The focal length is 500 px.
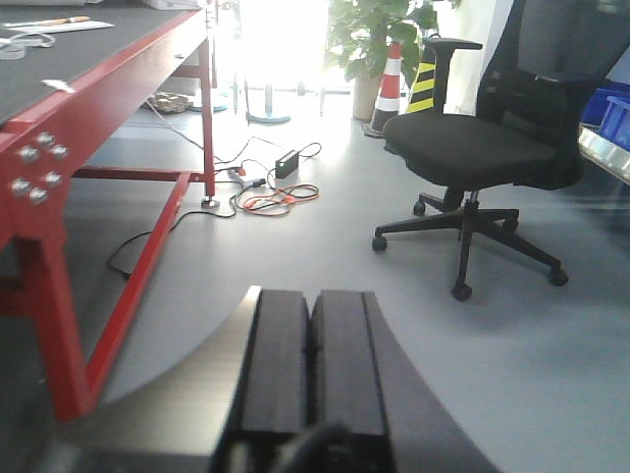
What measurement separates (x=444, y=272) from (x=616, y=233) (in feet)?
2.772

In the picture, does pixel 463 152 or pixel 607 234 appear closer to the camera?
pixel 463 152

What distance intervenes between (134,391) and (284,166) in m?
2.289

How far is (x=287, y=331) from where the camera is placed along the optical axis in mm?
103

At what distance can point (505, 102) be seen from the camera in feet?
6.034

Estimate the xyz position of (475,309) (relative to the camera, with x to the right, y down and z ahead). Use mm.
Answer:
(496, 224, 1585)

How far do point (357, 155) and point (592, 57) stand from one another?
4.310 ft

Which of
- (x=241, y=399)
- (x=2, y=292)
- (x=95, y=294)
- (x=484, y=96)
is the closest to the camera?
(x=241, y=399)

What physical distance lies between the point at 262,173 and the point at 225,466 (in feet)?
7.658

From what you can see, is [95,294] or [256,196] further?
[256,196]

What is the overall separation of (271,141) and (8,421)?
197.6 cm

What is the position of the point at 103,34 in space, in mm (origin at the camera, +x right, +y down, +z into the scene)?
(-442, -424, 1031)

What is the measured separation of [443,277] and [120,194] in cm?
134.4

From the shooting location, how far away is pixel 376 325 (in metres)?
0.105

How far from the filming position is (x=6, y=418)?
1107 mm

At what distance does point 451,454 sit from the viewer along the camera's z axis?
0.072 metres

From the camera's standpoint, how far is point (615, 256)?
6.289ft

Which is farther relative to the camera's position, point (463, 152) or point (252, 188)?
point (252, 188)

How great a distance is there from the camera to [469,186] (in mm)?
1472

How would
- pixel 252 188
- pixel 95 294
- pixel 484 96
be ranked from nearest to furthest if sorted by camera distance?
pixel 95 294 < pixel 484 96 < pixel 252 188

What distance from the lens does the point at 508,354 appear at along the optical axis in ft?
4.651

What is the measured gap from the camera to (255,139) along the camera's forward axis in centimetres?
279.4

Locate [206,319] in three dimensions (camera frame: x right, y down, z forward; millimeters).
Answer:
(-311, 238, 1449)
